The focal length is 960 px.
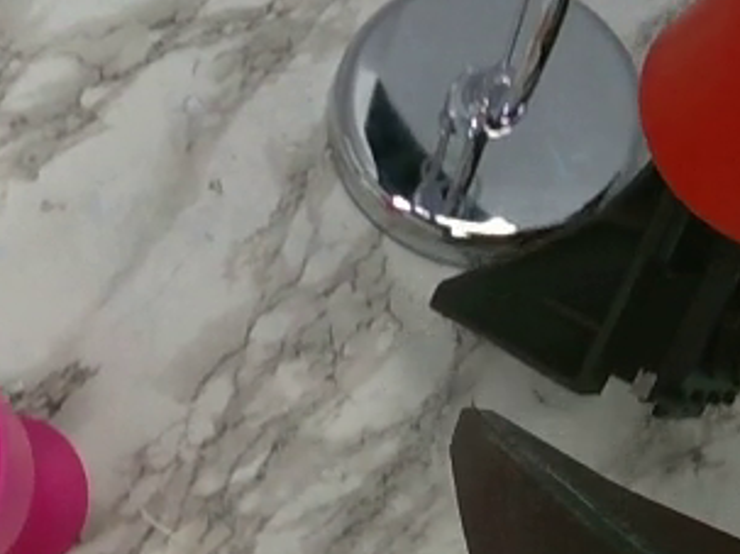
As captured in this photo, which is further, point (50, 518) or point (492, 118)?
point (492, 118)

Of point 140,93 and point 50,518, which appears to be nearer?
point 50,518

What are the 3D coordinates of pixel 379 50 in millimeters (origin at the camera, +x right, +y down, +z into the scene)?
(3, -107, 462)

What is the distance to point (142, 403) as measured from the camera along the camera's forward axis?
42.6 cm

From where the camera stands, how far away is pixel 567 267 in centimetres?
36.4

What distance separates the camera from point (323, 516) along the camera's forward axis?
421mm

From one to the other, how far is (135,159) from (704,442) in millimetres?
291

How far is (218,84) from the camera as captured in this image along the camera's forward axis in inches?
18.63

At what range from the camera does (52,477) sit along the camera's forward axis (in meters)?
0.400

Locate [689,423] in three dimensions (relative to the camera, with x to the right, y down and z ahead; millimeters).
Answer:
(140, 66, 450)

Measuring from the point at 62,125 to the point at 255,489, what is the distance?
201 mm

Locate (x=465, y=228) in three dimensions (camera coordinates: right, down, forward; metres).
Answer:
(0.041, -0.022, 0.441)

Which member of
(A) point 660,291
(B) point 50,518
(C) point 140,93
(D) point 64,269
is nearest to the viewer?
(A) point 660,291

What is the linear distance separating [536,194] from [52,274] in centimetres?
22.6

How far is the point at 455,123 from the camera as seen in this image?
17.84 inches

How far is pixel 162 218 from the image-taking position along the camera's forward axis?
1.478 feet

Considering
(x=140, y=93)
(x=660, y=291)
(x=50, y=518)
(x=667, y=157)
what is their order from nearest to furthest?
(x=667, y=157) → (x=660, y=291) → (x=50, y=518) → (x=140, y=93)

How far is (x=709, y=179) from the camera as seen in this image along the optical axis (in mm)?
269

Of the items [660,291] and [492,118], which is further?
[492,118]

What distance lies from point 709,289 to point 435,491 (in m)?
0.155

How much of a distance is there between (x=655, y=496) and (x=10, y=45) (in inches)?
14.73

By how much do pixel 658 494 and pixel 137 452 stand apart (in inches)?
9.06

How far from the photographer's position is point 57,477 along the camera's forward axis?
0.403 metres
